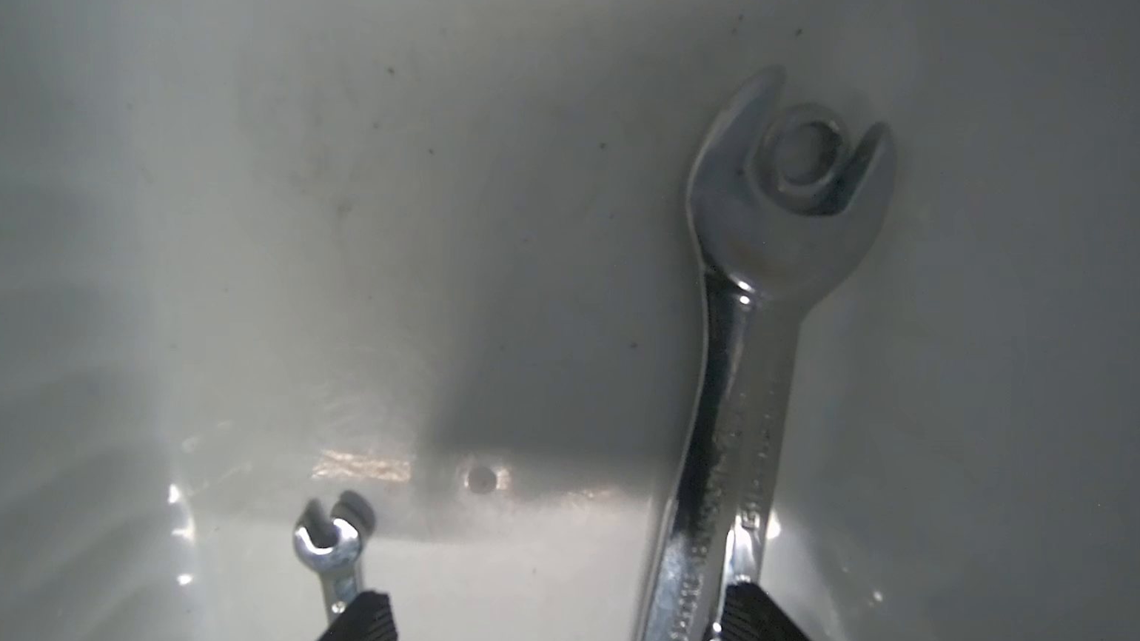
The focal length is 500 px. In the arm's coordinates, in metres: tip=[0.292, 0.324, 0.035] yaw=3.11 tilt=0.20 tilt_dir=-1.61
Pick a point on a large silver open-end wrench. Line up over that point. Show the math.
Large silver open-end wrench: at (786, 197)
Going straight down, the gripper lands at: (542, 525)
Offset right in the picture: about 0.046 m
Offset up in the picture: about 0.069 m
Picture right, in the arm's axes = (cos(yaw), sin(yaw)) = (cos(3.11), sin(3.11)) = (-1.000, 0.032)
Picture up, in the arm's axes = (-sin(yaw), cos(yaw)) = (-0.032, -1.000)
Move = offset right * picture right + offset up * picture up = 0.046 * (-1.000, 0.032) + 0.069 * (-0.032, -1.000) = (-0.048, -0.068) m
New position = tip + move = (0.292, 0.324) + (-0.048, -0.068) = (0.244, 0.256) m
Distance to move = sqrt((-0.048)^2 + (-0.068)^2) = 0.083 m
Lined up before the move (within 0.02 m)? 0.083 >= 0.02, so no
